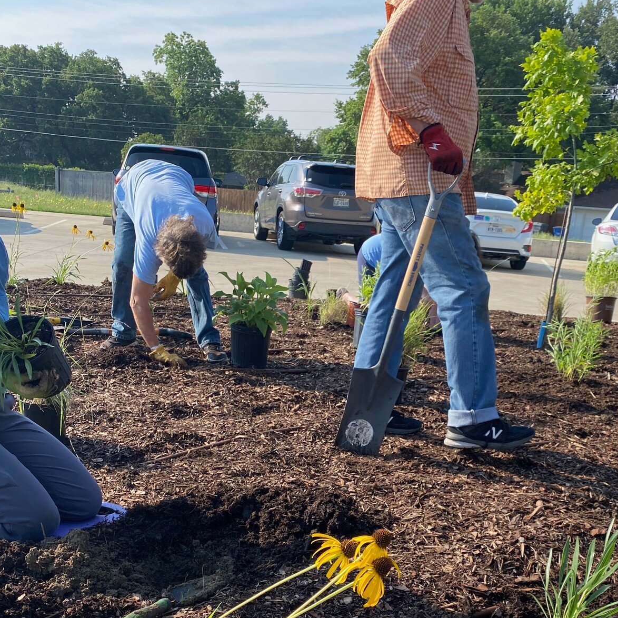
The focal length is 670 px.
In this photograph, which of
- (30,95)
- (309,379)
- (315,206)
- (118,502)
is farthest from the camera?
(30,95)

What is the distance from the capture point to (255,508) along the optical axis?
259 centimetres

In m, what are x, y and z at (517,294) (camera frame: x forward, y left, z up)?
(10.53, -3.31, 0.23)

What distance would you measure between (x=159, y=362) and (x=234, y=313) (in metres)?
0.68

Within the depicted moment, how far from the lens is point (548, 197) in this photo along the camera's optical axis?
625cm

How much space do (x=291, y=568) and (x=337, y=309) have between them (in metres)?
4.32

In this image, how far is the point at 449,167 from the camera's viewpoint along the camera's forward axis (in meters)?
3.03

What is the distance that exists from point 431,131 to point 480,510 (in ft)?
5.56

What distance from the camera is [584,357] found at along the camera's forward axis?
471cm

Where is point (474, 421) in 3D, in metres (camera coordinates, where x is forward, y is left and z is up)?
(3.17, -0.80, -0.54)

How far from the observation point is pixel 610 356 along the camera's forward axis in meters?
5.64

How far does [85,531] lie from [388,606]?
1117mm

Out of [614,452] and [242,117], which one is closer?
[614,452]

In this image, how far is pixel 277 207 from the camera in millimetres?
15593

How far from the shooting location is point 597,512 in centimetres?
278

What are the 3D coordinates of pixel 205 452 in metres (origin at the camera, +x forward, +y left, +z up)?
(3.31, 0.52, -0.72)

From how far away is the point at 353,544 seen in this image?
1512 mm

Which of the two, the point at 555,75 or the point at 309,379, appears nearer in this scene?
the point at 309,379

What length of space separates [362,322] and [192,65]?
65704 mm

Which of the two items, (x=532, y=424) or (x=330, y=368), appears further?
(x=330, y=368)

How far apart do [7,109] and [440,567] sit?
67.7m

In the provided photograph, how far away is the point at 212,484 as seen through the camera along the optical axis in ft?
9.33

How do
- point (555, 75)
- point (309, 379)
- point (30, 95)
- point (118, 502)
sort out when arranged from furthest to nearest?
1. point (30, 95)
2. point (555, 75)
3. point (309, 379)
4. point (118, 502)
